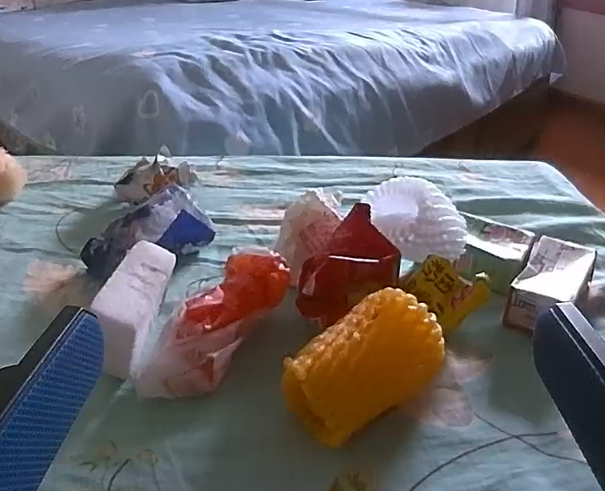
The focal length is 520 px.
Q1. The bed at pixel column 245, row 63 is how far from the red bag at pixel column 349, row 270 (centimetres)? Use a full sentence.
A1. The actual distance between the red bag at pixel column 349, row 270 and the bed at pixel column 245, row 63 is close to 51.2cm.

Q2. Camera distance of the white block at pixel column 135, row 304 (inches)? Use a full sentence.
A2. The estimated depth of the white block at pixel column 135, row 304 from the camera is 10.8in.

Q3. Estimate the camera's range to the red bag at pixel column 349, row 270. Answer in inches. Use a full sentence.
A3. The z-distance from the camera to the red bag at pixel column 349, row 270 is 11.7in.

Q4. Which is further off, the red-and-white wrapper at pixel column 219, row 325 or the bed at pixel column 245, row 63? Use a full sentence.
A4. For the red-and-white wrapper at pixel column 219, row 325 versus the bed at pixel column 245, row 63, the deeper object is the bed.

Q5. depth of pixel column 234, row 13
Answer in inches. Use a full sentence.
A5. Relative to the camera, pixel column 234, row 13 sits at a depth of 56.9in.

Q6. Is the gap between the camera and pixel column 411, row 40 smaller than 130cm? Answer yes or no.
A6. yes

